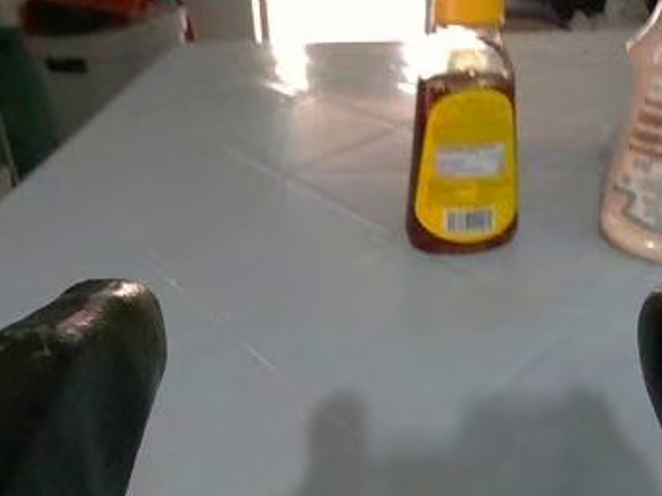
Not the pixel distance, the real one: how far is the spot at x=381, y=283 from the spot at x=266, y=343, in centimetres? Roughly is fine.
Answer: 7 centimeters.
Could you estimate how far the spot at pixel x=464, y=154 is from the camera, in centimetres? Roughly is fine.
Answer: 37 centimeters.
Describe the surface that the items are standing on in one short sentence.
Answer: They are standing on a smooth, pale grey or white surface.
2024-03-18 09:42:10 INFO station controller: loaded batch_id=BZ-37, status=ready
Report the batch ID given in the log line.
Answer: Batch ID BZ-37
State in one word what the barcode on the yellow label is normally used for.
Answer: Scanning
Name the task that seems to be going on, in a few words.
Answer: Reaching toward a bottle
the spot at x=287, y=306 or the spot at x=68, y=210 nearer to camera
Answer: The spot at x=287, y=306.
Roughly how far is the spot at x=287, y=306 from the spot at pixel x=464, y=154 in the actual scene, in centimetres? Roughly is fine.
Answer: 11 centimeters.
